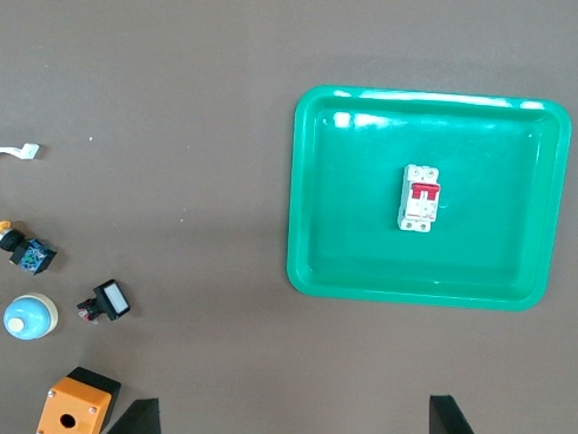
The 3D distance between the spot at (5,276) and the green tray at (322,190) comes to 47 centimetres.
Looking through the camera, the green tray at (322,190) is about 59 centimetres away.
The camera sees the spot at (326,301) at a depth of 61 centimetres.
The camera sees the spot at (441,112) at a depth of 56 centimetres.
